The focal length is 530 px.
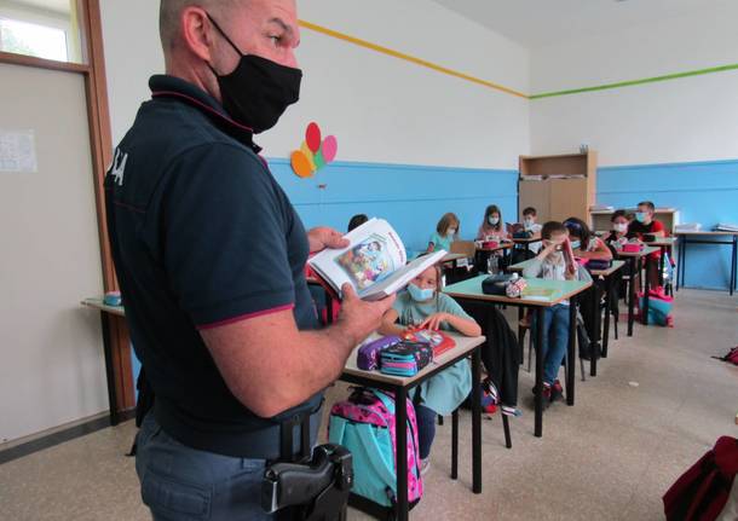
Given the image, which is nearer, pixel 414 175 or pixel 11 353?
pixel 11 353

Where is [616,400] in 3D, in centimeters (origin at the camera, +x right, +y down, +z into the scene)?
(155, 88, 330)

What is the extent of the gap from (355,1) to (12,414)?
445 centimetres

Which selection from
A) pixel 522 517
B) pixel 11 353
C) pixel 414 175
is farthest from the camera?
pixel 414 175

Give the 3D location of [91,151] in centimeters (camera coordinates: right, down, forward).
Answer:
(-168, -66, 319)

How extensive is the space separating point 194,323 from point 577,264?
11.4 feet

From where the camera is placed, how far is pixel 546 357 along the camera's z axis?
3318mm

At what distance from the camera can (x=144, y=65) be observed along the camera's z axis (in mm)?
3457

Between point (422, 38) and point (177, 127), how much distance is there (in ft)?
19.5

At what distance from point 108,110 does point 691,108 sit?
7052mm

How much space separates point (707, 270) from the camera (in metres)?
7.02

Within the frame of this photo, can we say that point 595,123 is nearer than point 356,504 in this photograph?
No

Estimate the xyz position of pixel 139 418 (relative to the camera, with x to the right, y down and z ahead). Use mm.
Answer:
(-434, 300, 996)

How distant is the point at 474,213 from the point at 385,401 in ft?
17.7

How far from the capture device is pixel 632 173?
7477mm

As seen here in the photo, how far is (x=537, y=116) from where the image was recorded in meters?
8.27

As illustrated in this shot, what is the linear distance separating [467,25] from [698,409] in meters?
5.50

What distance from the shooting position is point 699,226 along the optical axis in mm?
6945

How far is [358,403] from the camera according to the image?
7.10ft

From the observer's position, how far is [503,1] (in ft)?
20.9

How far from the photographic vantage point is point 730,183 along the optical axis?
22.3ft

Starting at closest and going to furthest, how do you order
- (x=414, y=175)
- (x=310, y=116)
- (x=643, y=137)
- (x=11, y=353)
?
1. (x=11, y=353)
2. (x=310, y=116)
3. (x=414, y=175)
4. (x=643, y=137)

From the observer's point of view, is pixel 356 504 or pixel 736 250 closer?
pixel 356 504
